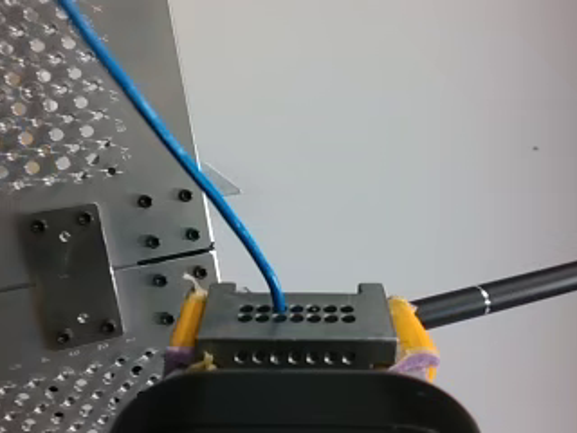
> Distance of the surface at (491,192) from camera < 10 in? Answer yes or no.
no
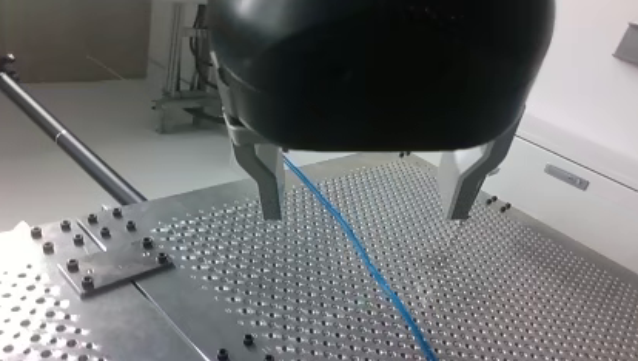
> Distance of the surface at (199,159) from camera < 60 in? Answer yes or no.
no
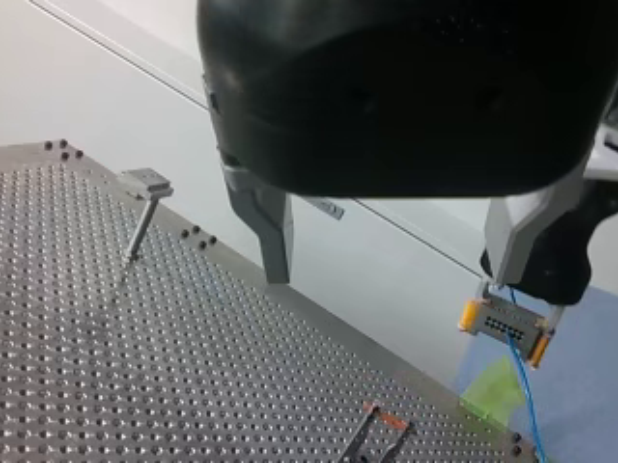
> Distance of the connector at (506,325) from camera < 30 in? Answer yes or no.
yes
